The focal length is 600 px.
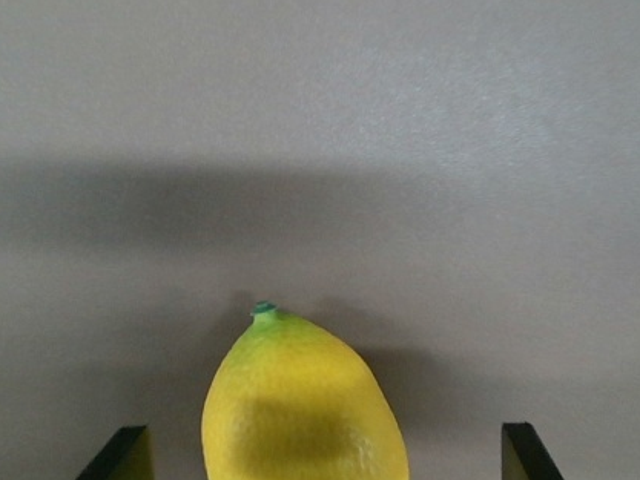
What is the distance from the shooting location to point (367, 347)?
21.8 centimetres

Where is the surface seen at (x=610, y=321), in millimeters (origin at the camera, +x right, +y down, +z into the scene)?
(107, 30, 211)

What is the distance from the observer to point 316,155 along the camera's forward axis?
207 mm

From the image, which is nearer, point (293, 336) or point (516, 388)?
point (293, 336)

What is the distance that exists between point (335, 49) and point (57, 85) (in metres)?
0.096

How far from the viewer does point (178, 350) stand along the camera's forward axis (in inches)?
8.71

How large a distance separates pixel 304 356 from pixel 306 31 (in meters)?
0.108

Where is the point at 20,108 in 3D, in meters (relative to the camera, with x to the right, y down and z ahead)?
(-0.103, -0.046, 0.210)

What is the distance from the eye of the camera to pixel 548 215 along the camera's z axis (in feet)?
0.677

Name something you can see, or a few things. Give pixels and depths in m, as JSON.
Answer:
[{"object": "lemon", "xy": [307, 450], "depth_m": 0.172}]

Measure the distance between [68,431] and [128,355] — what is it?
0.038 meters

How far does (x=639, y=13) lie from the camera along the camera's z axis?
0.635 ft

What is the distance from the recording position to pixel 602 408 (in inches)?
8.54

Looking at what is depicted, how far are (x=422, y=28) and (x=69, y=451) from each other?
20.0 centimetres

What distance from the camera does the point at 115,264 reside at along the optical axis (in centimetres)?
21.7

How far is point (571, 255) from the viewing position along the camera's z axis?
0.208 meters
